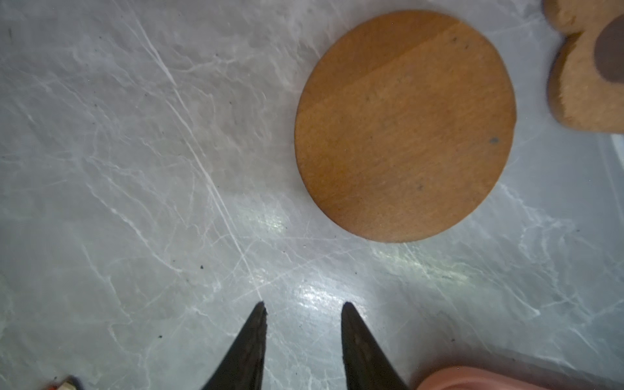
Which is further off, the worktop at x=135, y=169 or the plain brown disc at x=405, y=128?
The worktop.
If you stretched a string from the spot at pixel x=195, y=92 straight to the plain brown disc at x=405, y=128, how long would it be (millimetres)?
Around 121 millimetres.
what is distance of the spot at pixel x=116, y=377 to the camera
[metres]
Around 0.177 metres.
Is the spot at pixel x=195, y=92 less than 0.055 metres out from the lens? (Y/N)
N.
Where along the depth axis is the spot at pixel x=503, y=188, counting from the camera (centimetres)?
Around 12.3 centimetres.
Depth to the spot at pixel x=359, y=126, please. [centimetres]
Around 11.6 centimetres.
